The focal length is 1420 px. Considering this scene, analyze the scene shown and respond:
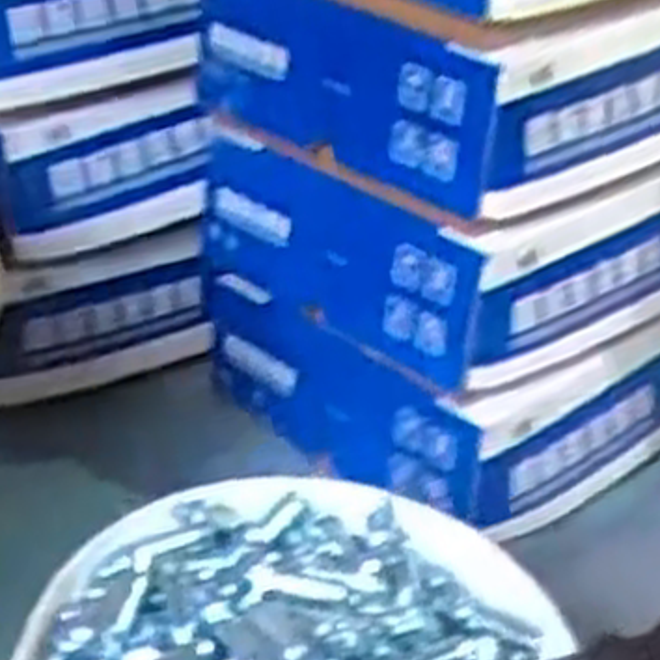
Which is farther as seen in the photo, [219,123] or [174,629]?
[219,123]

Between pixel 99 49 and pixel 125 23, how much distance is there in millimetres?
29

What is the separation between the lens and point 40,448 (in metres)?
1.197

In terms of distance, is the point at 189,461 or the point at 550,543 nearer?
the point at 550,543

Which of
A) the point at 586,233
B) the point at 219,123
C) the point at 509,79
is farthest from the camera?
the point at 219,123

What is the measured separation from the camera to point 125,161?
114.4cm

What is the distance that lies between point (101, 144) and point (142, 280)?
0.138 metres

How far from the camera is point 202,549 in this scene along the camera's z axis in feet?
2.392

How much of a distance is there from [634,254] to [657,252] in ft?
0.095

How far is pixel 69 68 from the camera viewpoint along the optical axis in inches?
42.94

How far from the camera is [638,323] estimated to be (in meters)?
1.120

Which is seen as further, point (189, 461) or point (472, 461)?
point (189, 461)

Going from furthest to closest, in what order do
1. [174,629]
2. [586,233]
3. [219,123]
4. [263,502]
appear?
[219,123] → [586,233] → [263,502] → [174,629]

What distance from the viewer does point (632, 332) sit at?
1123 mm

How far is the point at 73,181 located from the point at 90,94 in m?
0.071

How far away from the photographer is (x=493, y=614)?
28.29 inches

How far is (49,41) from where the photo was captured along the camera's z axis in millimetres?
1076

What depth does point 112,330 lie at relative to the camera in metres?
1.219

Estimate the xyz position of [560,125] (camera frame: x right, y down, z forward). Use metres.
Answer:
(0.154, -0.136, 0.944)

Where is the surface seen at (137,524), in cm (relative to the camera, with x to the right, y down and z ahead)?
(-9.8, 9.8, 72.5)

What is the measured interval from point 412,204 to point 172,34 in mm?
272

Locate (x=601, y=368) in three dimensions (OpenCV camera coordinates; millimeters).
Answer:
(210, 29, 1114)

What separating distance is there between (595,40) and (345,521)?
0.397 metres
